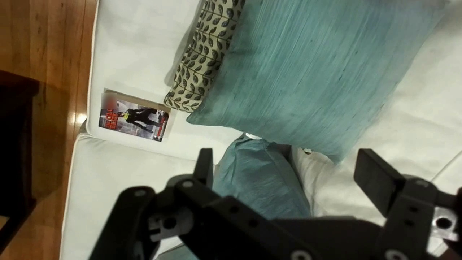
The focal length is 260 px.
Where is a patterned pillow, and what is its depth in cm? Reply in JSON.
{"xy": [220, 13], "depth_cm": 52.6}
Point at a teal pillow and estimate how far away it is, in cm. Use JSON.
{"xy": [321, 53], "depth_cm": 42.4}
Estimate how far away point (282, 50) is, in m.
0.422
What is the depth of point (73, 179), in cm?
86.3
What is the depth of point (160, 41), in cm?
65.4
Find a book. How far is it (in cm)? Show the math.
Position in the image: (132, 116)
Edge pixels: (101, 107), (166, 124)
Size in pixels = √((166 - 101)² + (124 - 107)²) = 67 px
Physical size ≈ 17.1 cm
Depth = focal length · physical size / size in pixels = 260 · 17.1 / 67 = 66.4 cm
